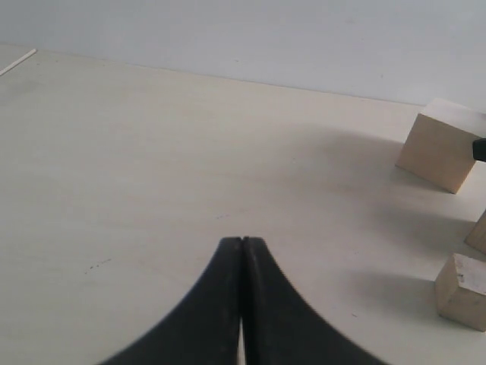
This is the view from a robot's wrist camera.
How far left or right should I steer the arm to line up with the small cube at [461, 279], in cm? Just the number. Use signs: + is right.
17.4
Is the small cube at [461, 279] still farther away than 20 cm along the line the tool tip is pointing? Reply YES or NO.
NO.
